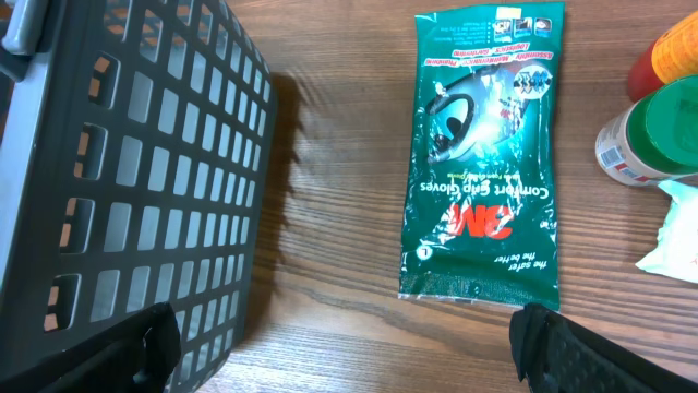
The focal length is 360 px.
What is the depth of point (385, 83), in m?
0.39
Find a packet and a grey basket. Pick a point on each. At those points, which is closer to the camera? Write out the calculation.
Packet: pixel (481, 214), depth ≈ 33.1 cm
Grey basket: pixel (144, 104), depth ≈ 19.8 cm
Depths: 19.8 < 33.1
Answer: grey basket
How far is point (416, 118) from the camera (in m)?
0.36
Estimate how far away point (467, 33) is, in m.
0.35
